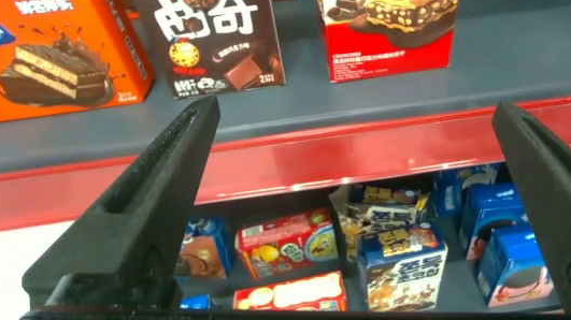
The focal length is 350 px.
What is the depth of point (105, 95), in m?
0.279
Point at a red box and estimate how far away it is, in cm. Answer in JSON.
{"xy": [281, 245], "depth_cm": 55.9}
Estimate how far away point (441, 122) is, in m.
0.245
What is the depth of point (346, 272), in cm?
57.1
